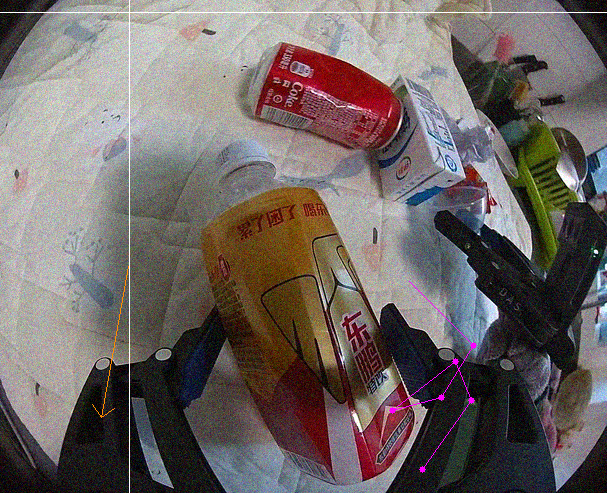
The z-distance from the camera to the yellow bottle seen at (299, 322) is 7.8 centimetres.
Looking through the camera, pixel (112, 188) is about 11.5 centimetres away.
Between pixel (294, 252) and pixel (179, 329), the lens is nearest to pixel (294, 252).
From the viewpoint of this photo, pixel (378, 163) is 20.1 centimetres away.
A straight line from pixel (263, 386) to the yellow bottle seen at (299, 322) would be 3.5 centimetres long.
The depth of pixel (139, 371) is 6.2 centimetres.
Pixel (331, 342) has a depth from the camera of 7.7 centimetres.
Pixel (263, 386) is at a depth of 8.3 centimetres.
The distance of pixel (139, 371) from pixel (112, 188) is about 12.3 centimetres.
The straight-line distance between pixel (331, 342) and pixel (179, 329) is 9.2 centimetres.
